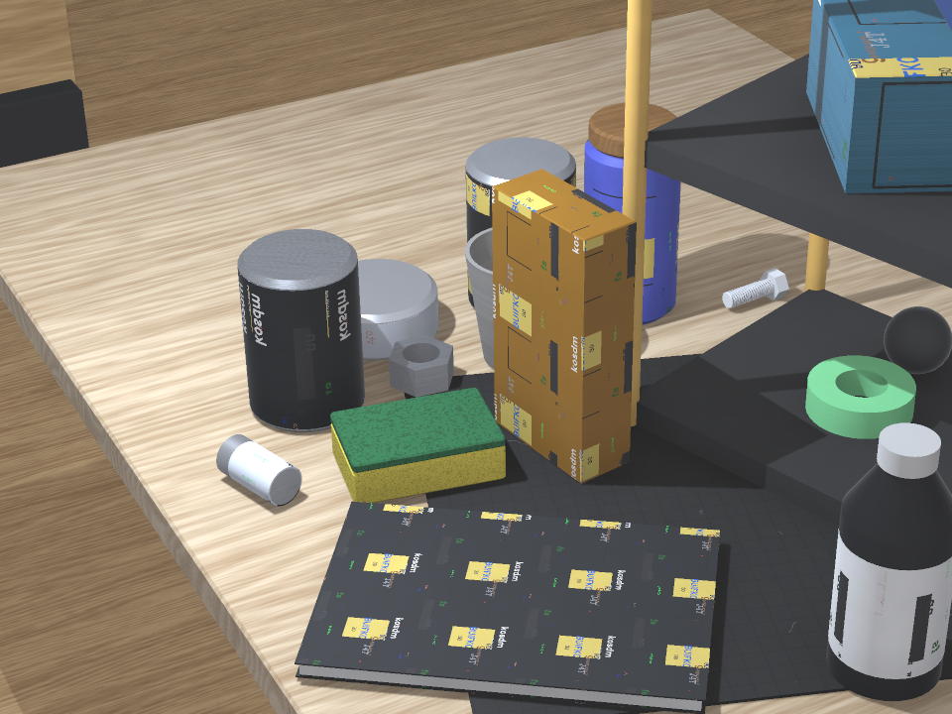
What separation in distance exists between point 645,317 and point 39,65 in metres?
1.77

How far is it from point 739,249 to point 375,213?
0.28 meters

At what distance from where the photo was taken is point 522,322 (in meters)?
1.20

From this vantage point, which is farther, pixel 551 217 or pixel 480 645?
pixel 551 217

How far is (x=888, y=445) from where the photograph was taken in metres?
0.98

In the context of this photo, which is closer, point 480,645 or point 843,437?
point 480,645

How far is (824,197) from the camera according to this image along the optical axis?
3.589ft

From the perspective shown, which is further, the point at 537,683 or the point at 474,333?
the point at 474,333

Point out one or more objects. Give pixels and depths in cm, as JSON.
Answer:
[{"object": "battery", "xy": [259, 470], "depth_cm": 118.8}, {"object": "box", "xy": [563, 322], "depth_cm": 116.4}]

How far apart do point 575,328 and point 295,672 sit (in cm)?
25.6

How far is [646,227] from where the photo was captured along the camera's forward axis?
52.10 inches

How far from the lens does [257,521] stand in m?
1.18

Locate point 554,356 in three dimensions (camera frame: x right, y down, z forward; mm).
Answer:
(47, 0, 1184)

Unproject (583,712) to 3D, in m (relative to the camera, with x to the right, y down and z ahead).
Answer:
(0.055, 0.183, 1.034)

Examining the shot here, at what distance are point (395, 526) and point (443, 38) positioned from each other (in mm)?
2454

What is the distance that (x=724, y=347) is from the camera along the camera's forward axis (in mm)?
1307

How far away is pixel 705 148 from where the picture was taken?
1149mm

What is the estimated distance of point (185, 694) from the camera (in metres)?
2.06
